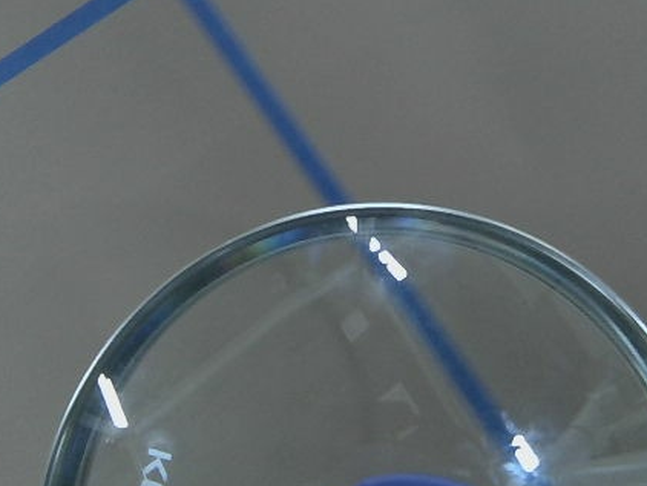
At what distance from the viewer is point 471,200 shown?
12.34 inches

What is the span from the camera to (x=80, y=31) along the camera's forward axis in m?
0.323

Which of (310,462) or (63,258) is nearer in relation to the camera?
(310,462)

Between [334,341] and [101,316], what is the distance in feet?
0.349

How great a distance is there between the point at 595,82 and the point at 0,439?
30.6 centimetres

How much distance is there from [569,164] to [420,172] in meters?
0.066

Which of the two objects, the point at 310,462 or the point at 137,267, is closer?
the point at 310,462

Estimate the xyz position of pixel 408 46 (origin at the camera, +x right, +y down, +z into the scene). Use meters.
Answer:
(0.038, -0.088, 0.315)

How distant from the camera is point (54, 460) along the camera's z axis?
21.4 centimetres

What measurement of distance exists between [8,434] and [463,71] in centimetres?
25.7

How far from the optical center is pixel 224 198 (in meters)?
0.319

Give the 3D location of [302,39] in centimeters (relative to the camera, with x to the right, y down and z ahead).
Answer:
(-0.9, -9.2, 31.8)

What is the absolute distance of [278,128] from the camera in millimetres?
318

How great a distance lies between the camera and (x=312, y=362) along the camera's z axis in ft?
0.972

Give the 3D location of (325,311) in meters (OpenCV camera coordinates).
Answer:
(0.001, 0.028, 0.296)

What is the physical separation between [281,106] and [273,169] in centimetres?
2.9

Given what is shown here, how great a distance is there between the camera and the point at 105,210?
0.322 m

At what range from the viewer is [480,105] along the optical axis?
313 mm

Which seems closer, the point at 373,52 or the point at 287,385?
the point at 287,385

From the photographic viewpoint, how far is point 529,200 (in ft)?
1.024

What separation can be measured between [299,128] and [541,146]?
4.26 inches
